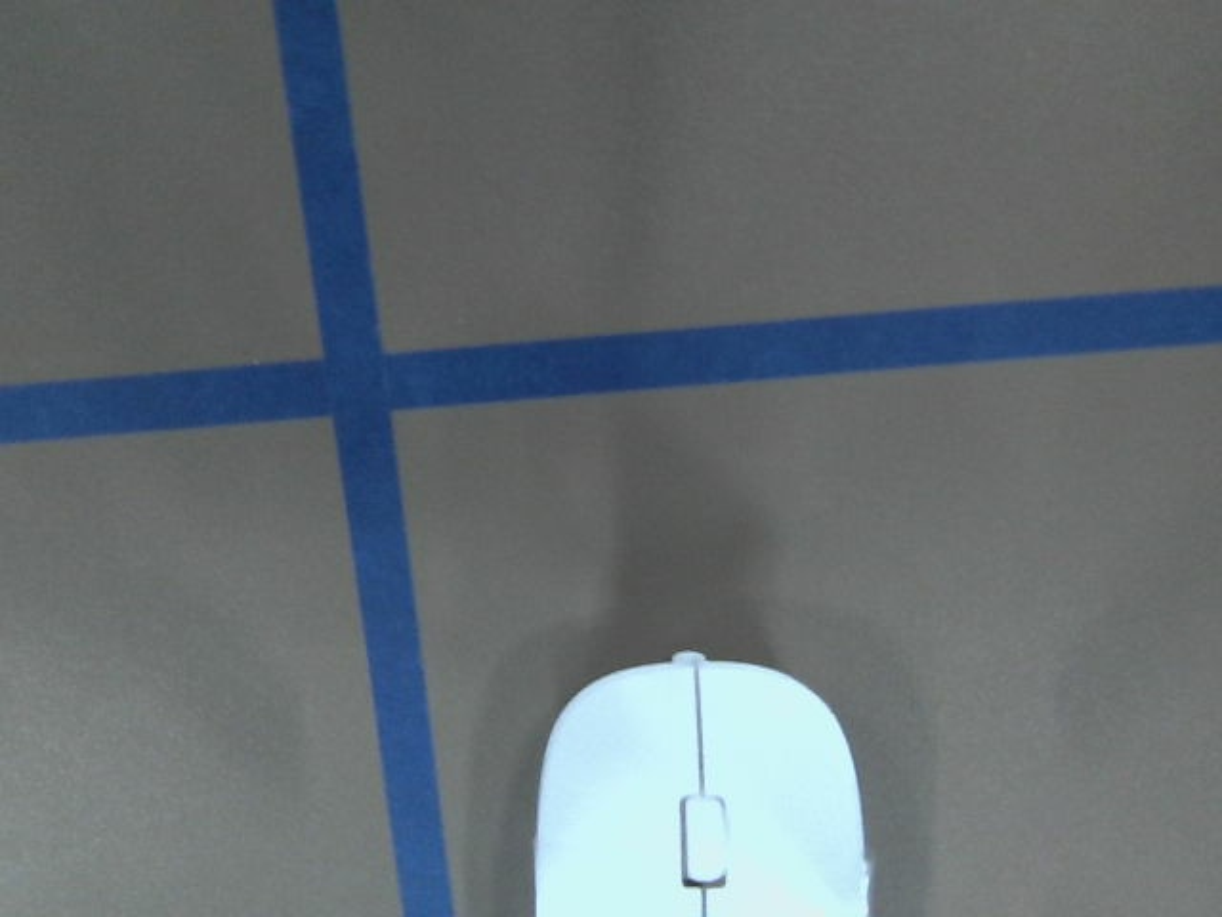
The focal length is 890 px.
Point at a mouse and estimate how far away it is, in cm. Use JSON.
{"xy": [701, 797], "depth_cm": 13.4}
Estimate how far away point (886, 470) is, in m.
0.160
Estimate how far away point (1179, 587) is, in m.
0.167
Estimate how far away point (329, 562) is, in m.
0.160
